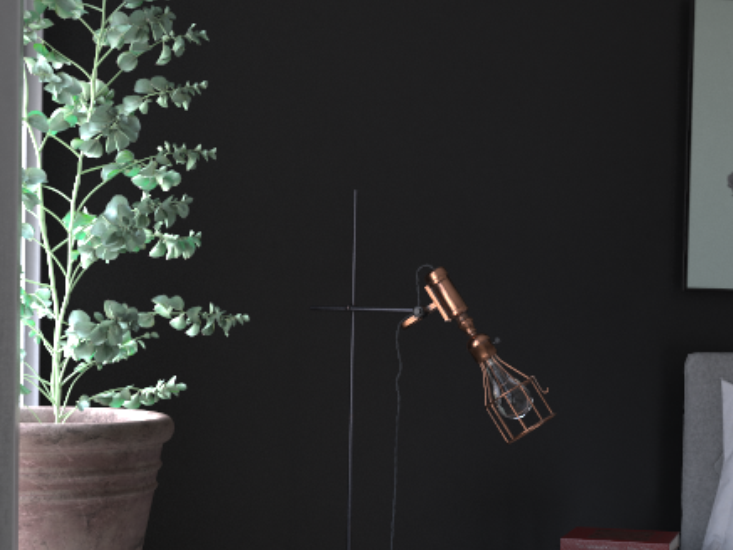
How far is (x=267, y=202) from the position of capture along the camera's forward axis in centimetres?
507

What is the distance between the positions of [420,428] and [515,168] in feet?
3.19

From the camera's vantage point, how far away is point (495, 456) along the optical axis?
520cm

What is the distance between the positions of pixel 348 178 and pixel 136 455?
9.91 feet

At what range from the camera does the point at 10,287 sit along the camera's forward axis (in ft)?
5.75

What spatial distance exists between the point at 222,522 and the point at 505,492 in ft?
3.25

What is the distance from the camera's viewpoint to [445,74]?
5.20m

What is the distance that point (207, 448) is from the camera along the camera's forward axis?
16.4 feet

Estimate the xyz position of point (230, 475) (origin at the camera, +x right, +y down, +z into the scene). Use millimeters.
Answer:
(-451, 672, 5029)

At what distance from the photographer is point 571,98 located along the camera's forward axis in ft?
17.3

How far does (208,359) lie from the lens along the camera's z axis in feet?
16.5

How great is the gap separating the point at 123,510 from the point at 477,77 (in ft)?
10.8

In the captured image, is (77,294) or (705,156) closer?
(77,294)

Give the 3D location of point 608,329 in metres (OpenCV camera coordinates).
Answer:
(0.87, 0.19, 5.29)

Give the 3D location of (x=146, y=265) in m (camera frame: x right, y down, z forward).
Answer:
(-0.71, -0.03, 4.99)

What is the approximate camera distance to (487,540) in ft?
17.0

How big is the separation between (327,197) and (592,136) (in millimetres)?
980

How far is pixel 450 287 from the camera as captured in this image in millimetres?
4442

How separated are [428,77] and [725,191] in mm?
1158
